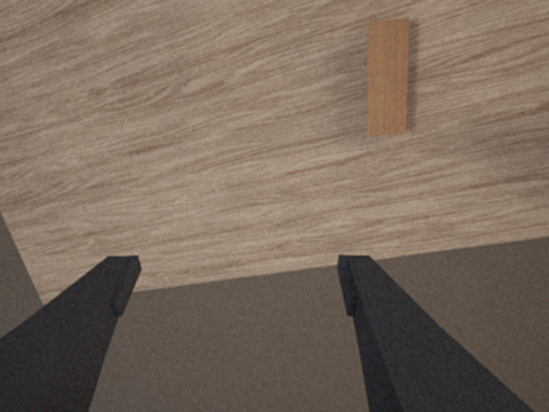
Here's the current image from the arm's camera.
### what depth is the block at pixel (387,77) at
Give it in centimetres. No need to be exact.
34

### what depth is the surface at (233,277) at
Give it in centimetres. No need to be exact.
47

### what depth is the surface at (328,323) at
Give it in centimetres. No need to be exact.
155

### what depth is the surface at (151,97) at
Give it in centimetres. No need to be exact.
43

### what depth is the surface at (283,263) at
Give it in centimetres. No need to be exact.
45

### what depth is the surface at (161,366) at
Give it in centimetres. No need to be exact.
186

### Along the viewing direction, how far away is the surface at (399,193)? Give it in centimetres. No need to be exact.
39

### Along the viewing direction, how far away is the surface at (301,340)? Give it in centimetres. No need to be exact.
161

